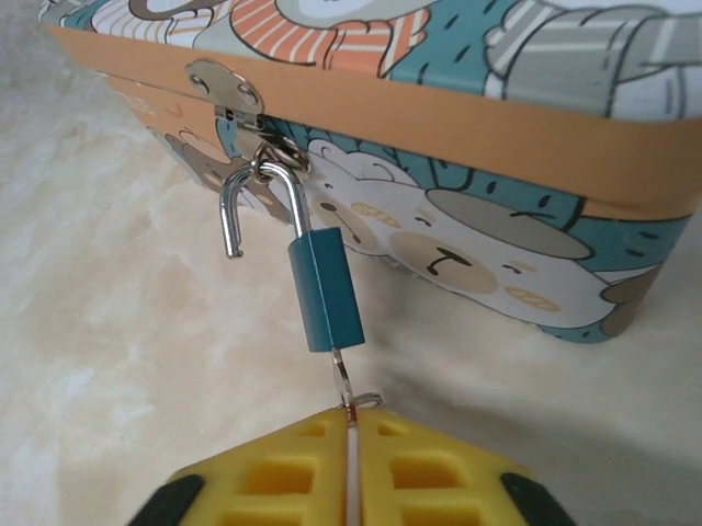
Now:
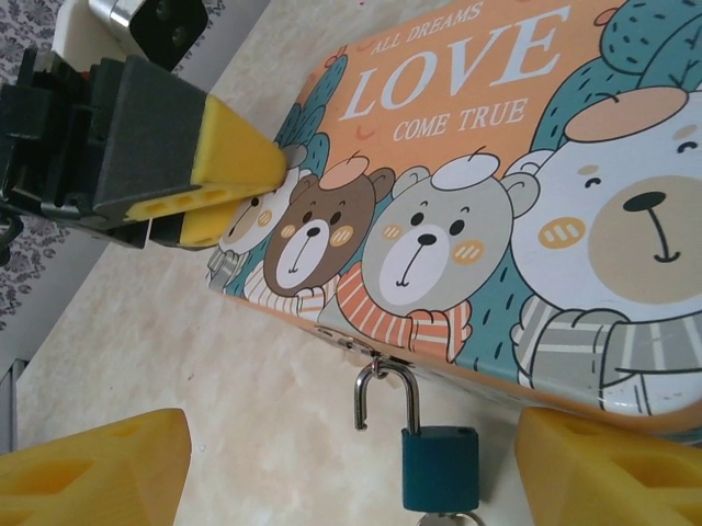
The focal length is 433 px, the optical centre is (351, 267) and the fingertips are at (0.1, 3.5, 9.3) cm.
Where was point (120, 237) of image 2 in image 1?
out of view
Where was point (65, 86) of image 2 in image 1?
out of view
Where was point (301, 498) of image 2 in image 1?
[141, 349]
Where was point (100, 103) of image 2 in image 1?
out of view
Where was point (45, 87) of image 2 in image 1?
out of view
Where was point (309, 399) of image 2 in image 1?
[169, 243]
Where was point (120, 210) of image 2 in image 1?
out of view
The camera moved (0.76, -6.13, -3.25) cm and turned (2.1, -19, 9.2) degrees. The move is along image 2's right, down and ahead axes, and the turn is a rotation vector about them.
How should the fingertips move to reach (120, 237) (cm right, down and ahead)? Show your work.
Match in image 1: out of view, so can't triangulate
Depth by eye ≈ 20.1 cm
Right of the camera = (x - centre x) * depth / focal length = (120 - 351) * 20.1 / 433 = -10.7 cm
Down from the camera = (y - centre y) * depth / focal length = (237 - 267) * 20.1 / 433 = -1.4 cm
From the fingertips = (right, down, depth) - fingertips = (-10.7, -1.4, 20.1) - (0.1, 3.5, 9.3) = (-10.8, -4.9, 10.8) cm
Between the fingers? no
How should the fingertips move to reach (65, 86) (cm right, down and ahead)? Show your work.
Match in image 1: out of view, so can't triangulate
Depth by eye ≈ 16.3 cm
Right of the camera ≈ -10.9 cm
Down from the camera ≈ -6.9 cm
From the fingertips = (right, down, depth) - fingertips = (-10.9, -6.9, 16.3) - (0.1, 3.5, 9.3) = (-11.0, -10.4, 7.0) cm
Between the fingers? no
